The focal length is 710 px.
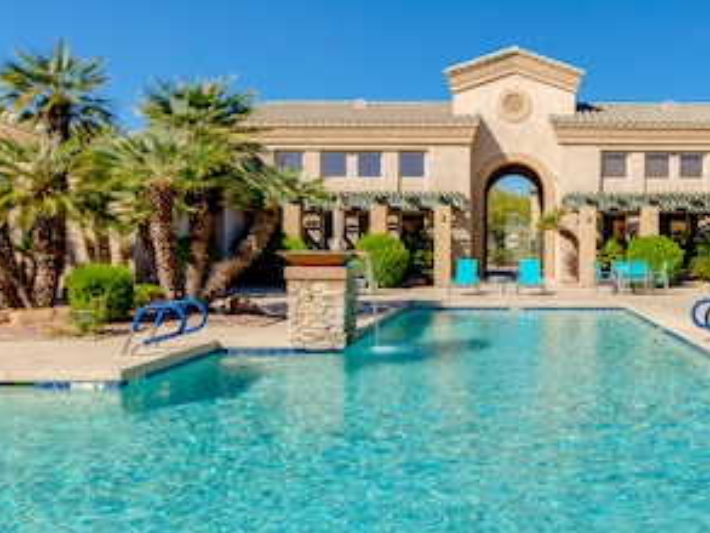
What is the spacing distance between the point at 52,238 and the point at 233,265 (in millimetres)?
2965

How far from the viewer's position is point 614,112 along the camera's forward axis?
2617cm

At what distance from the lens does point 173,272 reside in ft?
46.0

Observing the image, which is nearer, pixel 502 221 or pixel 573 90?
pixel 573 90

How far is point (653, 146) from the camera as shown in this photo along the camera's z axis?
24.4 metres

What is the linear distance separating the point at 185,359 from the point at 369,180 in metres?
16.5

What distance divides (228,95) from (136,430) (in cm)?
883

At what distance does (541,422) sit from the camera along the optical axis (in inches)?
265

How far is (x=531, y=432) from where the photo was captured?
21.1 feet

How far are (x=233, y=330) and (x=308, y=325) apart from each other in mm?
2243

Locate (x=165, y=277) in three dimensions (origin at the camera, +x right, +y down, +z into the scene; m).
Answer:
(-3.24, 0.19, 14.00)

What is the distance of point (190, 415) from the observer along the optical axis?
7.76m

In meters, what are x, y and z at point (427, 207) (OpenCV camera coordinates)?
(2.62, -2.06, 24.66)

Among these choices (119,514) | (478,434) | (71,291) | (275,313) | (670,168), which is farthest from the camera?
(670,168)

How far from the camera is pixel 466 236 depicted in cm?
2544

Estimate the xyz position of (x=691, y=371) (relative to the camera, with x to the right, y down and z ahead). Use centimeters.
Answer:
(440, 139, 862)

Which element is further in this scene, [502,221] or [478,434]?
[502,221]

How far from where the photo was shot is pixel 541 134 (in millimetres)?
25729

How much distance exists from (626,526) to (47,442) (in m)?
5.11

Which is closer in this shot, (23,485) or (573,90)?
(23,485)

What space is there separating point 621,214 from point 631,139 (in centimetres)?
301

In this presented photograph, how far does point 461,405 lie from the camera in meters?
7.54

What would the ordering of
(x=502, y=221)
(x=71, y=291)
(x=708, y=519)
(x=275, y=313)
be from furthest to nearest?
(x=502, y=221)
(x=275, y=313)
(x=71, y=291)
(x=708, y=519)
